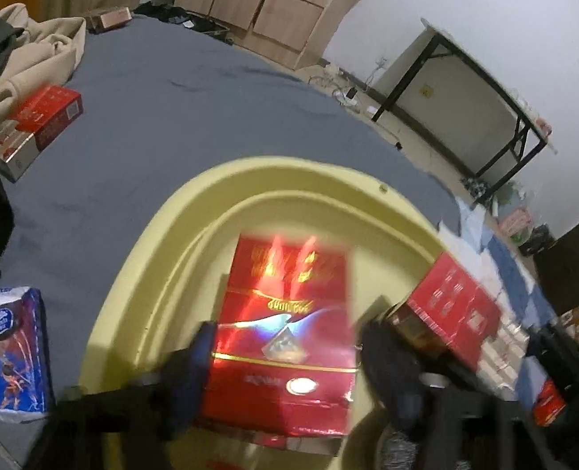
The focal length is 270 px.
Prompt: Is the gap between the camera and the surface at (131, 320) smaller than 0.045 metres? Format: JSON
Response: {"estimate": false}

Prompt: How far does the glossy red box located at (287, 328) lie from the point of view of this shot? [meters] Roughly is fine. Format: JSON
Response: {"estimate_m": 0.10}

Prompt: For this photo, is the surface at (289, 140) or the surface at (280, 365) closer to the camera? Format: JSON
Response: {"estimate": "surface at (280, 365)"}

Prompt: Work out how far the grey bedsheet located at (167, 120) is from the camera's viewpoint. [meters] Roughly is fine. Format: JSON
Response: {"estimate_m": 0.20}

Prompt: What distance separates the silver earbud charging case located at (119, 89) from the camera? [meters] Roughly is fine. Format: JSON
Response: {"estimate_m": null}

